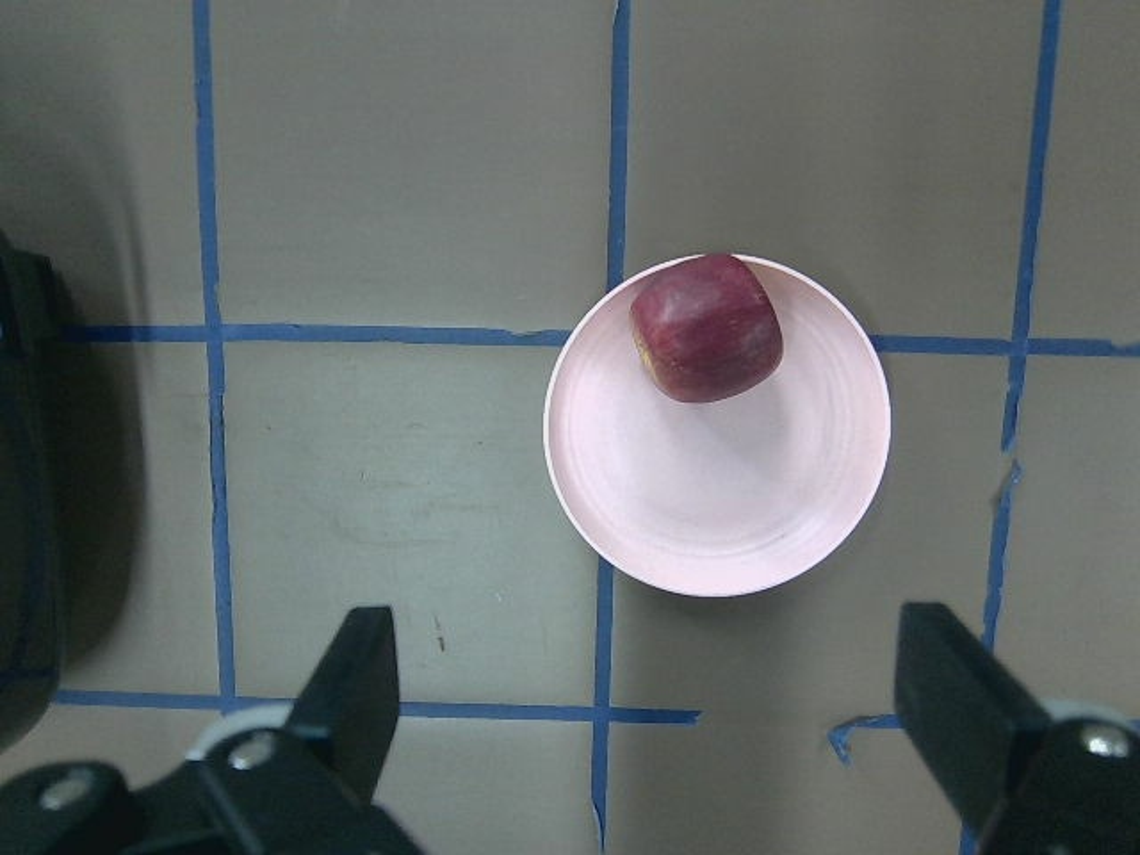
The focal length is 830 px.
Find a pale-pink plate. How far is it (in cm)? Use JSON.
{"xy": [713, 508], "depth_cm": 50.4}
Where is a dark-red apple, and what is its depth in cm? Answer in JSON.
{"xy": [706, 328], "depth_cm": 41.6}
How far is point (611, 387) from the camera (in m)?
0.492
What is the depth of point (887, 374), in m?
0.496
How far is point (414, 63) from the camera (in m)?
0.476
